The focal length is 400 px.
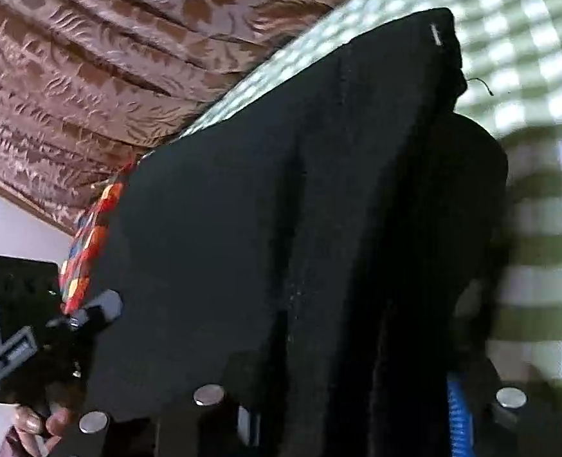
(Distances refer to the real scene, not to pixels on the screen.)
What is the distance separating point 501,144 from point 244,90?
0.401 metres

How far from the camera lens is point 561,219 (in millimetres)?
124

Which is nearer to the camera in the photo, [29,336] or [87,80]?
[29,336]

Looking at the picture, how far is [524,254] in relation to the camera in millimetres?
133

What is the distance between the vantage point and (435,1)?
253 millimetres

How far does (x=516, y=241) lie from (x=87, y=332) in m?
0.255

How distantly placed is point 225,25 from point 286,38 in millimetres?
84

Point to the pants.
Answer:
(292, 181)

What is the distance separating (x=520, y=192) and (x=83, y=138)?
88.4 centimetres

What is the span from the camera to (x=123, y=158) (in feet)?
2.955

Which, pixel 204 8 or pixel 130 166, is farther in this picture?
pixel 130 166

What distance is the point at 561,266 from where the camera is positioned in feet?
0.387

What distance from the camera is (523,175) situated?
146 mm

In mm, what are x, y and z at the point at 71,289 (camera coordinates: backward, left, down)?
(-747, 449, 125)

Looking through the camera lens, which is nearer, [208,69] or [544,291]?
[544,291]

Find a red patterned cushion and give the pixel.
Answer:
[93, 233]

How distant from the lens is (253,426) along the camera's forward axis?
0.260ft

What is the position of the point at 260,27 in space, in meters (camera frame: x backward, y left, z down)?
(-0.473, 0.036, -0.261)

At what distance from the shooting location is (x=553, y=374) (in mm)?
104
